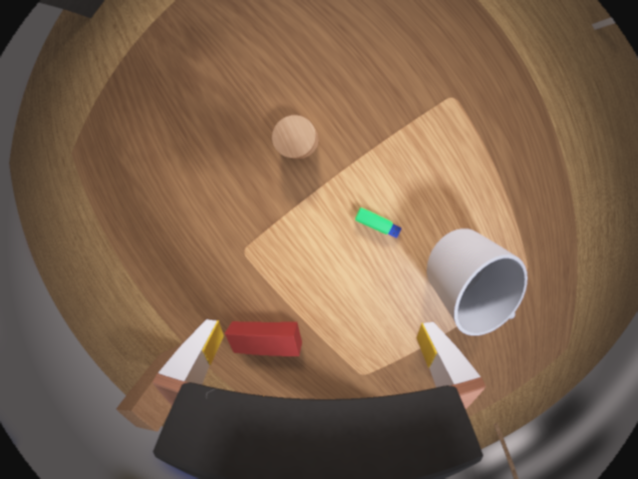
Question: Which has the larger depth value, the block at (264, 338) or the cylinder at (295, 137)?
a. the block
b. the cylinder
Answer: a

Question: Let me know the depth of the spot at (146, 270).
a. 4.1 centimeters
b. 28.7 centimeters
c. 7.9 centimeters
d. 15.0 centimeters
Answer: b

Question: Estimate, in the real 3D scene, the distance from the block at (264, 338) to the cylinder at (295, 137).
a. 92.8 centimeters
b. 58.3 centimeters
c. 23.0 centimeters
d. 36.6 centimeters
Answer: c

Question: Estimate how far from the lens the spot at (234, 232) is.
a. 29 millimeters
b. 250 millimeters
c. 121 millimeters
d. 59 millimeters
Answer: b

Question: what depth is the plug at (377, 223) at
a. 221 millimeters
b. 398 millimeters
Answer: a

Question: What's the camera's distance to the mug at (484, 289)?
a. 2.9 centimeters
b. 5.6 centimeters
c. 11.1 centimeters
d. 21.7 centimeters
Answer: d

